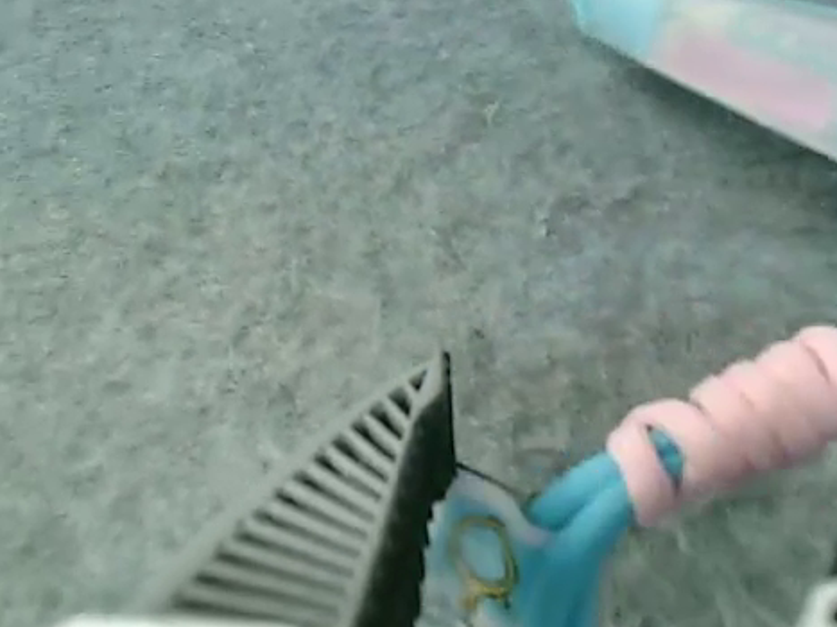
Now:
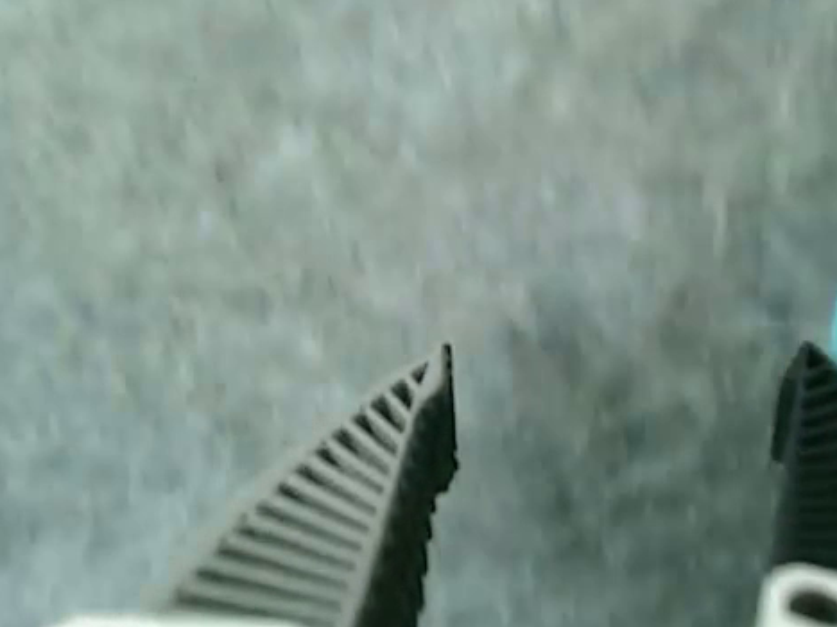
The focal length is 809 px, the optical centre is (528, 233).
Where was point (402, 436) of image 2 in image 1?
on the gripper
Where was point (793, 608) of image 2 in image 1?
on the gripper
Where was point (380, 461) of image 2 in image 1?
on the gripper
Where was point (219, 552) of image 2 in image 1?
on the gripper
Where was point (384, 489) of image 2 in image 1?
on the gripper
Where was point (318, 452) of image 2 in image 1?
on the gripper
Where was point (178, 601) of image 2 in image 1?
on the gripper
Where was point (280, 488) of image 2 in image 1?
on the gripper
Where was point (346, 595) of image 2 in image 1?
on the gripper
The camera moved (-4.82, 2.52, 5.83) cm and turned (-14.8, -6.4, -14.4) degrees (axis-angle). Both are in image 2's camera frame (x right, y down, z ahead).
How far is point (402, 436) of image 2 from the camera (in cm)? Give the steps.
In image 1: it moves with the camera, so can't triangulate
Depth by eye ≈ 10.5 cm
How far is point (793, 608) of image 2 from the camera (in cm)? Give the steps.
In image 1: it moves with the camera, so can't triangulate
Depth by eye ≈ 7.7 cm
